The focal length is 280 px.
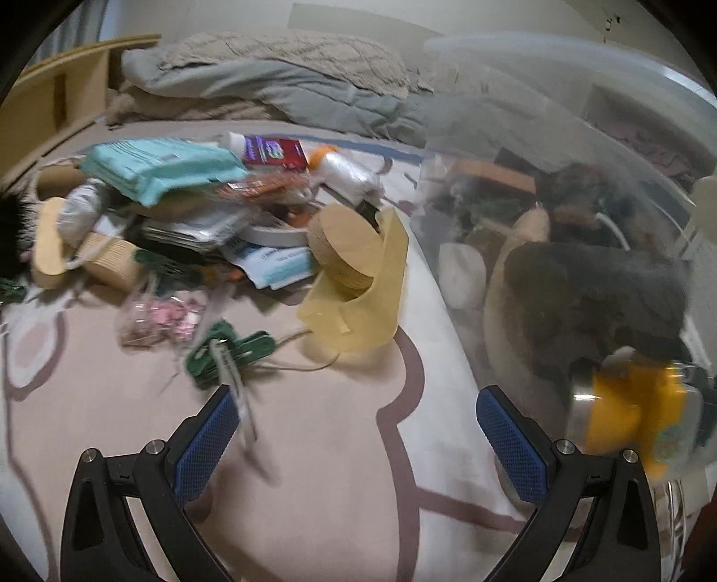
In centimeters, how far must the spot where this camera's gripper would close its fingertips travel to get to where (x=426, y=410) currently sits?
4.8

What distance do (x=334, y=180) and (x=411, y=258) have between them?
11.9 centimetres

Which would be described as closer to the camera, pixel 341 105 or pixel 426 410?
pixel 426 410

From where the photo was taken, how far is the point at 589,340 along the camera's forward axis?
9.5 cm

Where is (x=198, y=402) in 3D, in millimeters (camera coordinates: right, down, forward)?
(-86, 50, 122)

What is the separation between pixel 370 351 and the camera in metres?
0.170

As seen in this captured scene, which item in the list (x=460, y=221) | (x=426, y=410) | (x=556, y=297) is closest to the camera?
(x=556, y=297)

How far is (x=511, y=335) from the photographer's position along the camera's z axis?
0.151 metres

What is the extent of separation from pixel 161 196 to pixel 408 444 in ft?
0.659

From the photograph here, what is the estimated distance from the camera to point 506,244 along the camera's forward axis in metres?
0.156

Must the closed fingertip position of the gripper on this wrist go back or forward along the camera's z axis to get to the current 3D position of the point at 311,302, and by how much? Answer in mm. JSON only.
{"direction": "forward", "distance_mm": 30}

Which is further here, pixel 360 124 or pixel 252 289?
pixel 360 124

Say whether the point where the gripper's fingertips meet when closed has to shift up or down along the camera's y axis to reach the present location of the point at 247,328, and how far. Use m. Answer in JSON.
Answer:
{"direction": "up", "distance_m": 0.024}

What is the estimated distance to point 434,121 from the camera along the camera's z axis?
0.215 meters

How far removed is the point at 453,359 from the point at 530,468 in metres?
0.121

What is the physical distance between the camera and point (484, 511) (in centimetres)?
11.3

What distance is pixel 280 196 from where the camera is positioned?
0.649 feet

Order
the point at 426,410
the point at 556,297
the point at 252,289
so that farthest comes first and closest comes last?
the point at 252,289, the point at 426,410, the point at 556,297

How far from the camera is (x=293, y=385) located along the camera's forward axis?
0.144 m

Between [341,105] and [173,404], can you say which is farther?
[341,105]

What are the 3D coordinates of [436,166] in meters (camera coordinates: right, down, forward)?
(0.070, -0.133, 0.228)

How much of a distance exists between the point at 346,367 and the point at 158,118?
79.7 centimetres

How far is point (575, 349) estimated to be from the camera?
10.3cm

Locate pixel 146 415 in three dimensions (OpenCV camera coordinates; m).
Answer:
(-0.115, 0.057, 0.106)

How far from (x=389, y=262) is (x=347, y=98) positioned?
554 mm

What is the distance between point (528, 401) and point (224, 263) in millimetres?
215

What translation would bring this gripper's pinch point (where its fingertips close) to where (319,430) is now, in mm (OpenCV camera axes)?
(-22, 25, 1)
